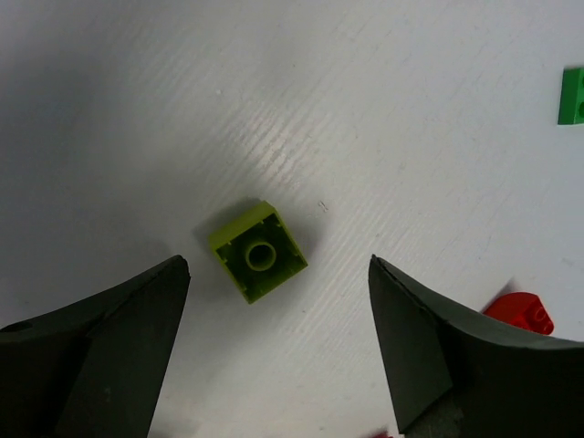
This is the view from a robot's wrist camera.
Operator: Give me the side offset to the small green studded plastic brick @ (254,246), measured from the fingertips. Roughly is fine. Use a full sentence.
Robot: The lateral move that lines the hand up with the small green studded plastic brick @ (254,246) is 1 centimeter to the left.
